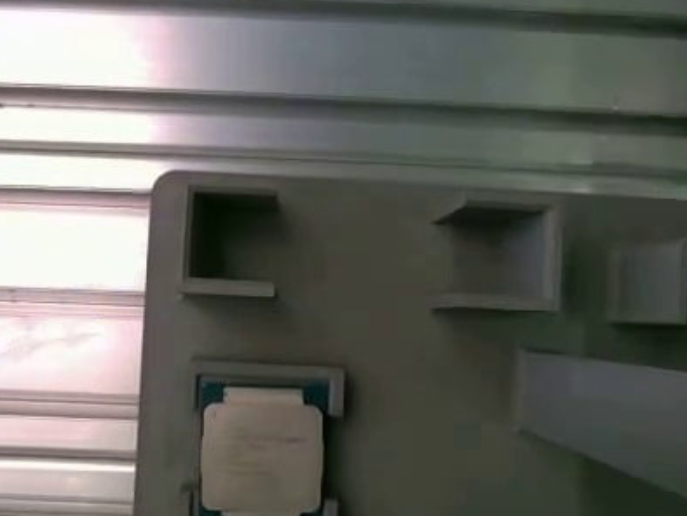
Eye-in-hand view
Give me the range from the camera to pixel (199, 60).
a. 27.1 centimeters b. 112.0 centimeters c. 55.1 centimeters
a. 27.1 centimeters
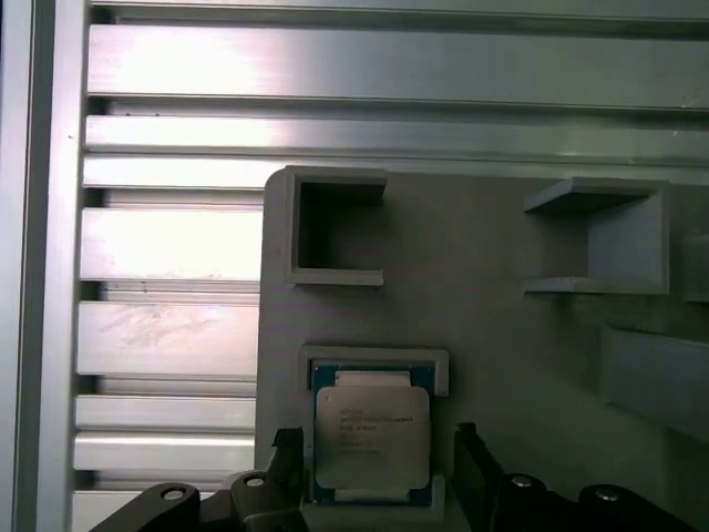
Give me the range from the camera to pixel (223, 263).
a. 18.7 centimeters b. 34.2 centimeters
a. 18.7 centimeters
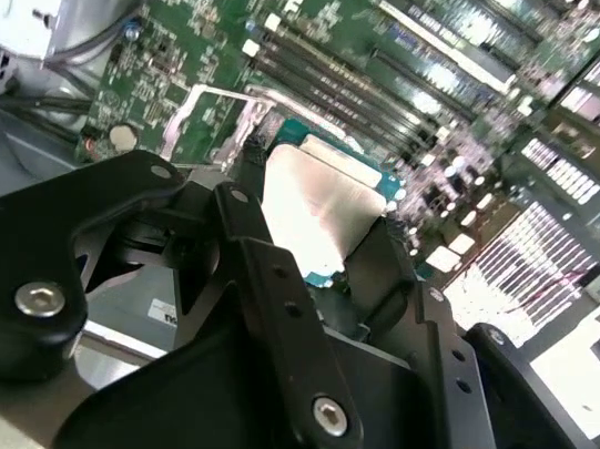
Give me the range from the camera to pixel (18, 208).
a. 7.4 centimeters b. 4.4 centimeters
a. 7.4 centimeters
